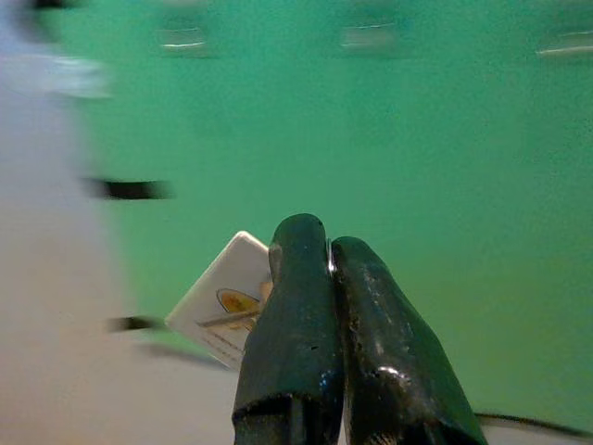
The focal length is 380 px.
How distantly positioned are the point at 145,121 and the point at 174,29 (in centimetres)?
6.6

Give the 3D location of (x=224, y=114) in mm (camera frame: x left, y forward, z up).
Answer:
(45, 230, 64)

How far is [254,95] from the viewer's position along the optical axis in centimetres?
21.8

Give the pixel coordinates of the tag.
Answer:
(220, 300)

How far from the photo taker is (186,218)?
289 millimetres

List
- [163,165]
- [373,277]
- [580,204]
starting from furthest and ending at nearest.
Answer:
[163,165] → [580,204] → [373,277]

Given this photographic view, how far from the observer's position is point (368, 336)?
2.38 inches

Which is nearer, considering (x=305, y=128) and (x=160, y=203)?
(x=305, y=128)

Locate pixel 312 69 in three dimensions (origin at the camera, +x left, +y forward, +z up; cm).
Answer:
(-0.8, 20.1, 8.1)

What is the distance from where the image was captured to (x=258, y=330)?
0.203 ft

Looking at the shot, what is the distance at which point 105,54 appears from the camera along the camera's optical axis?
22.6 centimetres

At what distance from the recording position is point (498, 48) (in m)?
0.174

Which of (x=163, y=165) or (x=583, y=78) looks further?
(x=163, y=165)

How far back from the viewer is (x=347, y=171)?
0.757ft

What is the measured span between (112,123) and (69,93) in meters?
0.033

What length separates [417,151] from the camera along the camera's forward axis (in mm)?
212

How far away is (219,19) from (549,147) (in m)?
0.186

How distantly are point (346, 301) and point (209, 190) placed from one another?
21.5 cm
